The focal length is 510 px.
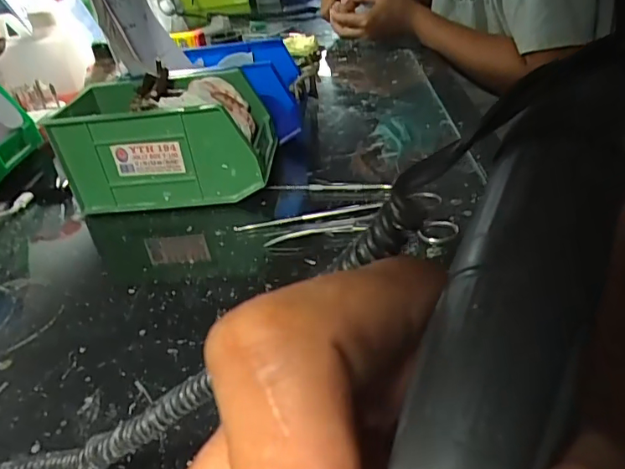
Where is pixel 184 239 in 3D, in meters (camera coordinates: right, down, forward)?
(-0.113, 0.004, 0.455)

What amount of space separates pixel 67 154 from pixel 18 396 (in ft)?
0.687

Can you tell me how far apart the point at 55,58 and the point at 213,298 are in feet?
1.747

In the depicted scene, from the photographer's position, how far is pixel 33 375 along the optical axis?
0.294m

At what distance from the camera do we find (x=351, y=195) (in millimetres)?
428

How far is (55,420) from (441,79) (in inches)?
22.47

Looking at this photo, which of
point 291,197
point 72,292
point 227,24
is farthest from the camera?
point 227,24

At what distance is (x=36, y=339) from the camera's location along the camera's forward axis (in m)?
0.318

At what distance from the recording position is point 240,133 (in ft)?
1.361

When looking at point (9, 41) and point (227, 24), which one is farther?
point (227, 24)

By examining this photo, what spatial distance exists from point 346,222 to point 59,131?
0.239 metres

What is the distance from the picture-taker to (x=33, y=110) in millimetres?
647

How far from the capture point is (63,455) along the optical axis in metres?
0.202

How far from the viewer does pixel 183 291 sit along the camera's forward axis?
34.2 centimetres

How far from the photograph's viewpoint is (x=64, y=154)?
0.420 m

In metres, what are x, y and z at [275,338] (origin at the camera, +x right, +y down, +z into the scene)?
(-0.005, 0.015, 0.072)

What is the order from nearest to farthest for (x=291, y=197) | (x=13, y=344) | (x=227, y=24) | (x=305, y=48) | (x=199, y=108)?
(x=13, y=344), (x=199, y=108), (x=291, y=197), (x=305, y=48), (x=227, y=24)

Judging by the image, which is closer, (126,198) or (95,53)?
(126,198)

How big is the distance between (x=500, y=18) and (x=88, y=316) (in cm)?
61.9

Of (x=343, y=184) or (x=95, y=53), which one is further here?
(x=95, y=53)

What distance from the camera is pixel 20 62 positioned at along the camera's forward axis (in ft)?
2.238

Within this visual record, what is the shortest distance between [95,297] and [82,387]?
0.084m

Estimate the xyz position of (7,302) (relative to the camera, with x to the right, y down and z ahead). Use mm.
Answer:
(-209, 47, 353)
